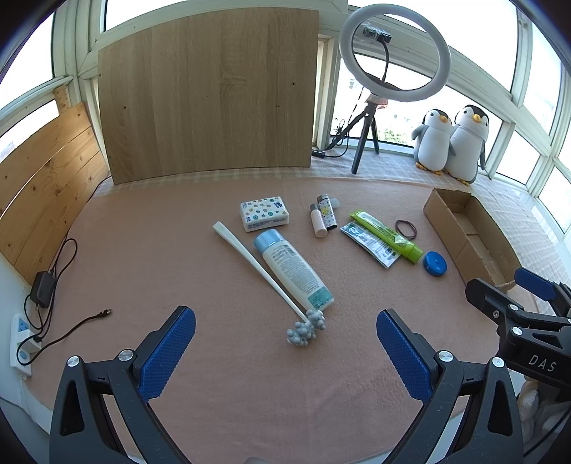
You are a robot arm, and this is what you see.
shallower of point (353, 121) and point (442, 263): Point (442, 263).
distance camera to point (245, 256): 32.4 centimeters.
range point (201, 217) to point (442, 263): 45.6 centimeters.
